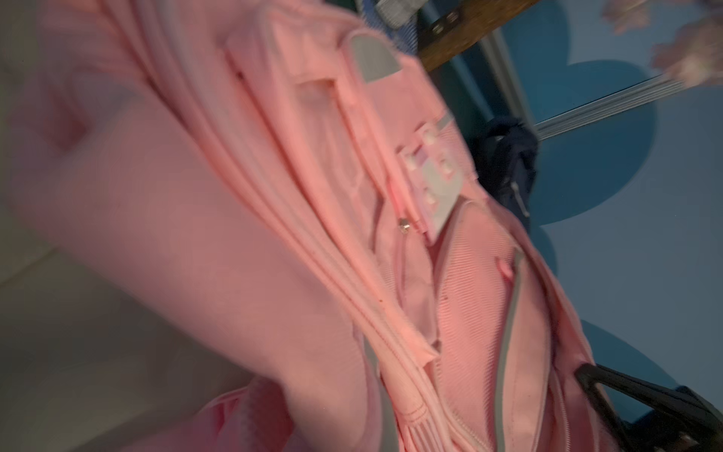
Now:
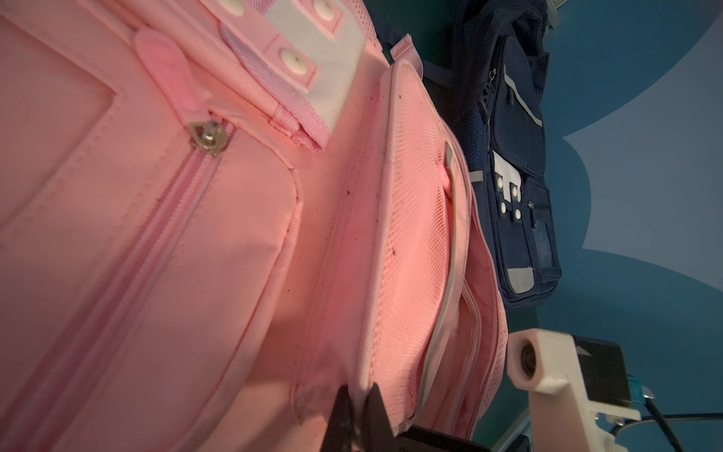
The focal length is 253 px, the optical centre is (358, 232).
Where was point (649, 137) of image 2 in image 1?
[594, 239]
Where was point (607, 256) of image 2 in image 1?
hidden
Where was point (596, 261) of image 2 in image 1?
hidden
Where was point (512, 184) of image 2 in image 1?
hidden
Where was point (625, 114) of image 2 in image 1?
[580, 221]
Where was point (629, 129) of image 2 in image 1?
[582, 231]
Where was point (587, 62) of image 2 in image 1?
[558, 181]
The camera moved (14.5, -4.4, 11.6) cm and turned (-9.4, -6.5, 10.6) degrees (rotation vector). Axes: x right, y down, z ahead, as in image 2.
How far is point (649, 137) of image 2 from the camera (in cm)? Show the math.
Same point in image 1: (594, 239)
Lens distortion: small
Corrected for the turn = (594, 239) rotated by (9.4, 6.5, -10.6) degrees = (654, 142)
Disparity in x = 654 - 649 = 5 px, too small to triangulate
Depth by eye ≈ 39.4 cm
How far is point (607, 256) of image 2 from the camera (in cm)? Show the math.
Same point in image 1: hidden, so can't triangulate
Depth by eye ≈ 42.7 cm
